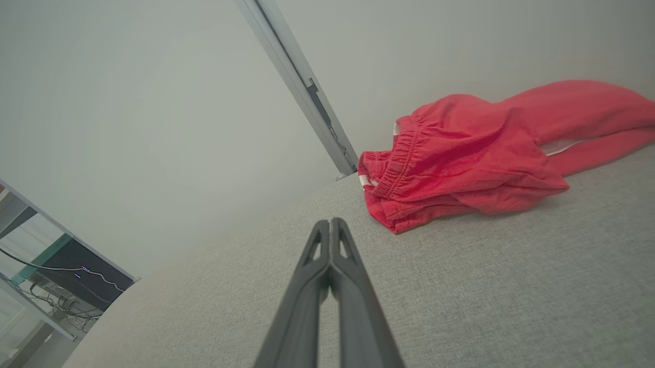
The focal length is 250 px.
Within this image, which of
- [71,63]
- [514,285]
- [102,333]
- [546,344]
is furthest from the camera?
[71,63]

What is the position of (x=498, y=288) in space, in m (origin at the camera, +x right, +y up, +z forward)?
(0.116, -0.072, 0.169)

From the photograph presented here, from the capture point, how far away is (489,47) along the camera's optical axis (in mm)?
563

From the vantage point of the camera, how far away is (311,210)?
15.36 inches

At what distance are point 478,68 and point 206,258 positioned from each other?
2.369 feet

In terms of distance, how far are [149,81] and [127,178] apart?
31.9cm

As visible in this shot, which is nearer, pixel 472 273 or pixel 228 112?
pixel 472 273

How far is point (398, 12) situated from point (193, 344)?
683 millimetres

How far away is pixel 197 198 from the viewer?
0.782 meters

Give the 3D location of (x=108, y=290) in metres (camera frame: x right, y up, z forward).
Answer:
(-1.078, -0.532, 1.198)

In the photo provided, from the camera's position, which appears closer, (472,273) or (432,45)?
(472,273)

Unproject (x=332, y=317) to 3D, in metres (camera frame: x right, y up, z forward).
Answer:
(0.004, -0.117, 0.217)

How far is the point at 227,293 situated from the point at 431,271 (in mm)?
260

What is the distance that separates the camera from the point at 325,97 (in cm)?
63.6

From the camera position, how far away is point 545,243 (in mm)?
174

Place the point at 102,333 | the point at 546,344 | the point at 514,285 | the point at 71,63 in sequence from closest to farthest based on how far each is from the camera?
the point at 546,344, the point at 514,285, the point at 102,333, the point at 71,63

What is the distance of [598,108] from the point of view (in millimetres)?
211

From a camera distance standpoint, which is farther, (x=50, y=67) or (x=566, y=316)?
(x=50, y=67)

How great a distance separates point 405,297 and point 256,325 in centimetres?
15.6

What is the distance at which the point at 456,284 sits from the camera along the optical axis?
18.5 cm

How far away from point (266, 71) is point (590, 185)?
1.985 ft

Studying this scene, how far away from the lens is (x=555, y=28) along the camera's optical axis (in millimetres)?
535

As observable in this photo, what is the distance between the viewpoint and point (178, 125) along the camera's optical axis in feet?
2.192
